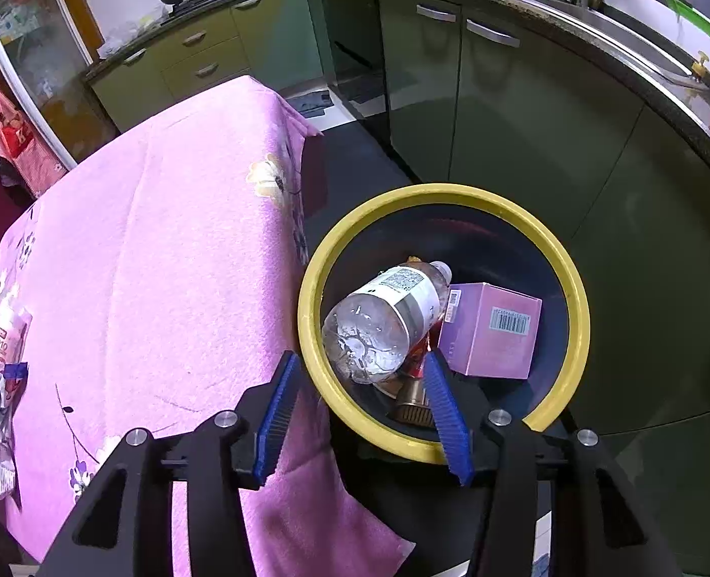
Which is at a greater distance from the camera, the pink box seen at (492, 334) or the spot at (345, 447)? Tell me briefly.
The spot at (345, 447) is farther.
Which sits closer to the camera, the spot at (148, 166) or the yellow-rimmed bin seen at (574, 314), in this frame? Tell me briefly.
Pretty sure it's the yellow-rimmed bin seen at (574, 314).
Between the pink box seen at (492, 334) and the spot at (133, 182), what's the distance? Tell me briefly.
39.7 centimetres or so.
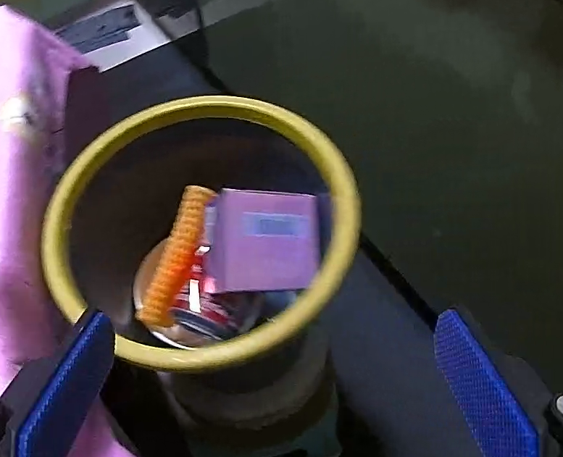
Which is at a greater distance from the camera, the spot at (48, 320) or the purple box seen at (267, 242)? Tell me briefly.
The purple box seen at (267, 242) is farther.
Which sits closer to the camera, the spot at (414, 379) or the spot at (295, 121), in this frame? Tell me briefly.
Pretty sure it's the spot at (295, 121).
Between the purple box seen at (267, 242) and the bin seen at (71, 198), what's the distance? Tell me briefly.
16.0 centimetres or so.
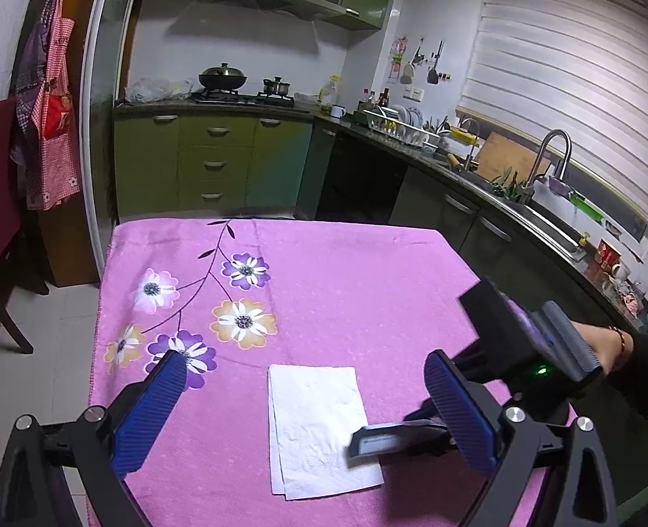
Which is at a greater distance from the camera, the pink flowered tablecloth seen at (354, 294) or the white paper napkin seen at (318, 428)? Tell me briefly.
The pink flowered tablecloth is farther.
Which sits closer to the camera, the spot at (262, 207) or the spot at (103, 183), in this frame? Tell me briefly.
Pretty sure it's the spot at (103, 183).
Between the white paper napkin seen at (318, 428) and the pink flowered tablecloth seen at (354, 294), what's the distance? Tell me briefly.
20.2 centimetres or so.
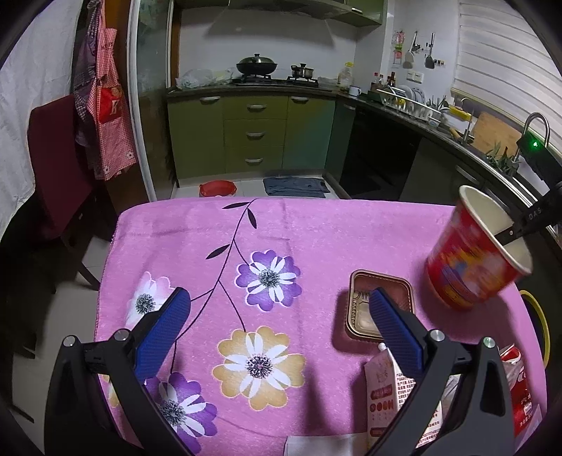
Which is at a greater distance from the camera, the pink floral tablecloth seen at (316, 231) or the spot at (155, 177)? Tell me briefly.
The spot at (155, 177) is farther.
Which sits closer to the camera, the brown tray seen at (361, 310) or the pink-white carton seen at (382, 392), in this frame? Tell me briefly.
Pretty sure it's the pink-white carton.
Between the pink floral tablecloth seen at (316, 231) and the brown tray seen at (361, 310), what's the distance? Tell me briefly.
10.6 centimetres or so.
